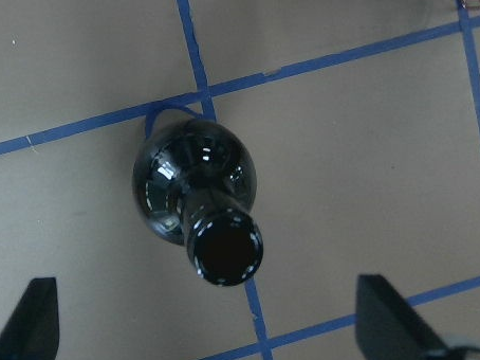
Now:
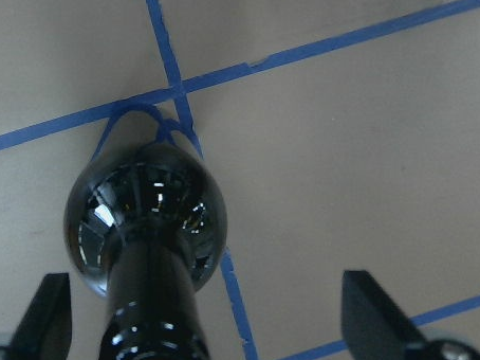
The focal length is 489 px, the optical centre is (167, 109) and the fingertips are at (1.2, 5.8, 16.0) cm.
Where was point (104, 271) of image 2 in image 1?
[169, 212]
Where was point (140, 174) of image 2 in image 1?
[190, 141]
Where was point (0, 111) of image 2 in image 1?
[56, 107]
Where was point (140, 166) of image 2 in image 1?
[189, 136]
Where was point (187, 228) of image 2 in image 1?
[232, 178]
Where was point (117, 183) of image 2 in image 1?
[173, 149]
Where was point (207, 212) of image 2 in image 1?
[243, 175]
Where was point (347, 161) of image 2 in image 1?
[346, 159]
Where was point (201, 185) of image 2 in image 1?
[239, 153]
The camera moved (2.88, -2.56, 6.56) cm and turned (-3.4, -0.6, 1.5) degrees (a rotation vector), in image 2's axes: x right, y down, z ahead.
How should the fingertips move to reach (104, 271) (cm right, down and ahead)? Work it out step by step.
In image 1: (169, 212)
Lens distortion: small
Corrected for the turn = (169, 212) rotated by (3.4, 0.6, -1.5) degrees = (176, 182)
Disparity in y = 182 − 271 = -89 px
Pixels from centre = 182 − 109 = 73 px
Depth = (focal length × move down − pixels from centre × move ahead) ÷ disparity = (489 × (-2.56) − 73 × 6.56) ÷ (-89) = (-1251.84 − 478.88) ÷ (-89) = -1730.72 ÷ (-89) = 19.4 cm
Right of the camera = (x − centre x) × depth ÷ focal length = (104 − 167) × 19.4 ÷ 489 = -2.5 cm
Down from the camera = (y − centre y) × depth ÷ focal length = (271 − 109) × 19.4 ÷ 489 = 6.4 cm
From the fingertips = (right, down, depth) − fingertips = (-2.5, 6.4, 19.4) − (1.2, 5.8, 16.0) = (-3.7, 0.6, 3.4) cm
Between the fingers? no
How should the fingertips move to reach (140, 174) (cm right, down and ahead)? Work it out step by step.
In image 1: (190, 141)
Lens distortion: small
Corrected for the turn = (190, 141) rotated by (3.4, 0.6, -1.5) degrees = (196, 111)
Disparity in y = 111 − 174 = -63 px
Pixels from centre = 111 − 109 = 2 px
Depth = (focal length × move down − pixels from centre × move ahead) ÷ disparity = (489 × (-2.56) − 2 × 6.56) ÷ (-63) = (-1251.84 − 13.12) ÷ (-63) = -1264.96 ÷ (-63) = 20.1 cm
Right of the camera = (x − centre x) × depth ÷ focal length = (140 − 167) × 20.1 ÷ 489 = -1.1 cm
Down from the camera = (y − centre y) × depth ÷ focal length = (174 − 109) × 20.1 ÷ 489 = 2.7 cm
From the fingertips = (right, down, depth) − fingertips = (-1.1, 2.7, 20.1) − (1.2, 5.8, 16.0) = (-2.3, -3.1, 4.1) cm
Between the fingers? no
